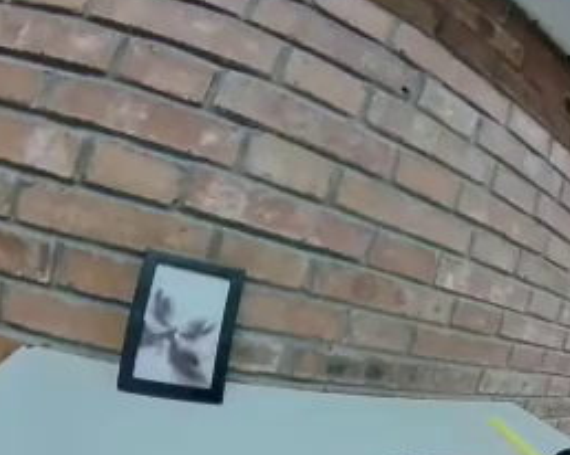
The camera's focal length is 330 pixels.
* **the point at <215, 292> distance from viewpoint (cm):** 38.5
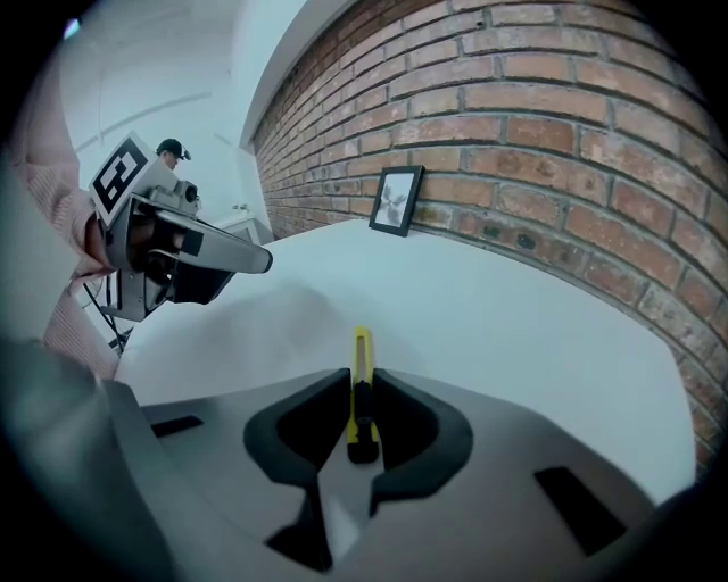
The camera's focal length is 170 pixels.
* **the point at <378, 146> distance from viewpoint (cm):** 35.5
